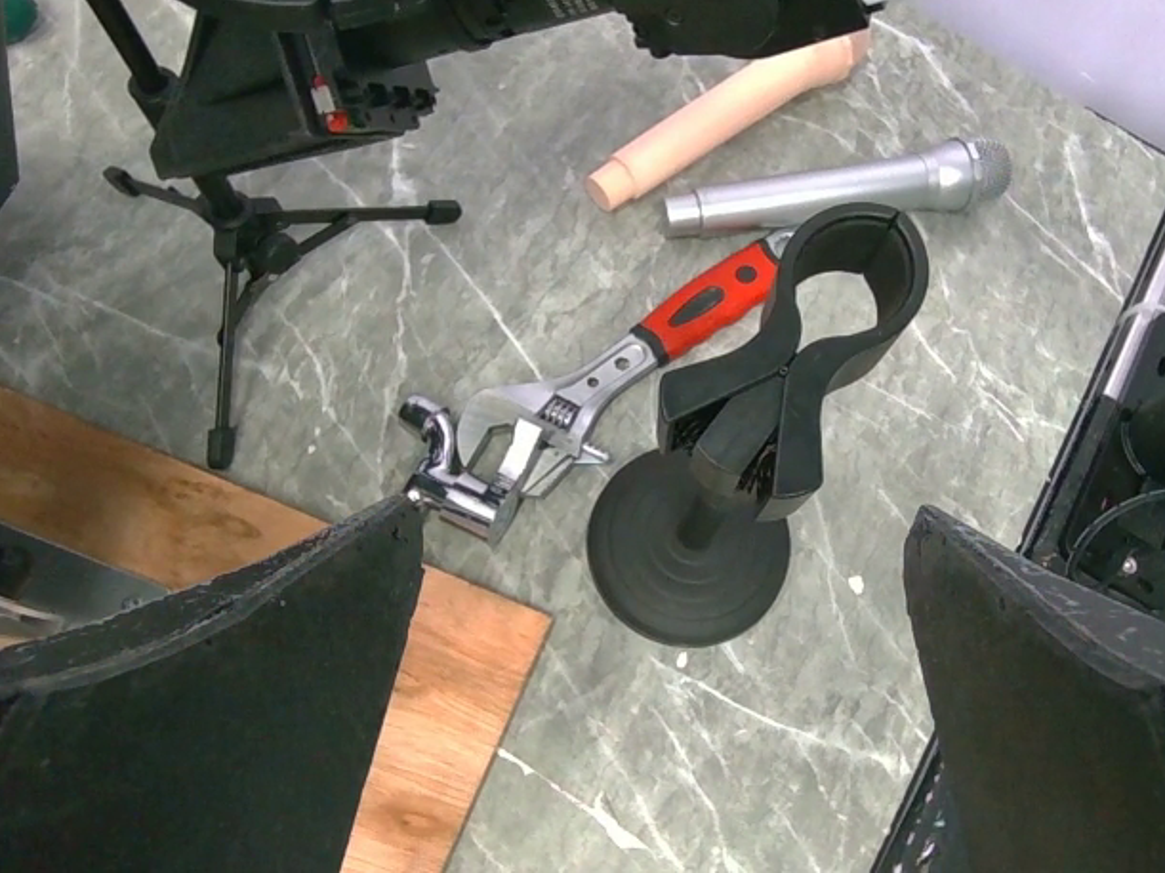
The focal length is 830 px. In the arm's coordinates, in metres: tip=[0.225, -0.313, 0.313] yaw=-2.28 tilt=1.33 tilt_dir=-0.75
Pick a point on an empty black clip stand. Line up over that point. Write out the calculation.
Empty black clip stand: pixel (786, 378)
Where the gripper would land: (591, 701)
Gap right in the image ≈ 0.040 m
Gap up in the image ≈ 0.062 m
Image right, in the arm's axes = (cos(yaw), sin(yaw)) = (cos(-2.28), sin(-2.28)) = (-0.651, -0.759)
Image up, in the arm's axes = (-sin(yaw), cos(yaw)) = (0.759, -0.651)
Move = gap right * image right + gap up * image up = 0.040 * (-0.651, -0.759) + 0.062 * (0.759, -0.651) = (0.021, -0.071) m
Target = tip + move = (0.225, -0.313) + (0.021, -0.071) = (0.246, -0.384) m
Length of the move = sqrt(0.021^2 + (-0.071)^2) = 0.074 m
Lined up before the move (within 0.02 m)? 0.074 >= 0.02, so no
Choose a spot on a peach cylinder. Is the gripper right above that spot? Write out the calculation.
Peach cylinder: pixel (729, 121)
Where the gripper would land: (591, 701)
Gap right in the image ≈ 0.065 m
Gap up in the image ≈ 0.360 m
Image right, in the arm's axes = (cos(yaw), sin(yaw)) = (cos(-2.28), sin(-2.28)) = (-0.651, -0.759)
Image up, in the arm's axes = (-sin(yaw), cos(yaw)) = (0.759, -0.651)
Move = gap right * image right + gap up * image up = 0.065 * (-0.651, -0.759) + 0.360 * (0.759, -0.651) = (0.231, -0.284) m
Target = tip + move = (0.225, -0.313) + (0.231, -0.284) = (0.456, -0.597) m
Length of the move = sqrt(0.231^2 + (-0.284)^2) = 0.366 m
Lined up (within 0.02 m)? 0.366 >= 0.02, so no
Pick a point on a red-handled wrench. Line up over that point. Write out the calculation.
Red-handled wrench: pixel (614, 368)
Where the gripper would land: (591, 701)
Gap right in the image ≈ 0.001 m
Gap up in the image ≈ 0.180 m
Image right, in the arm's axes = (cos(yaw), sin(yaw)) = (cos(-2.28), sin(-2.28)) = (-0.651, -0.759)
Image up, in the arm's axes = (-sin(yaw), cos(yaw)) = (0.759, -0.651)
Move = gap right * image right + gap up * image up = 0.001 * (-0.651, -0.759) + 0.180 * (0.759, -0.651) = (0.136, -0.118) m
Target = tip + move = (0.225, -0.313) + (0.136, -0.118) = (0.361, -0.431) m
Length of the move = sqrt(0.136^2 + (-0.118)^2) = 0.180 m
Lined up before the move (within 0.02 m)? 0.180 >= 0.02, so no
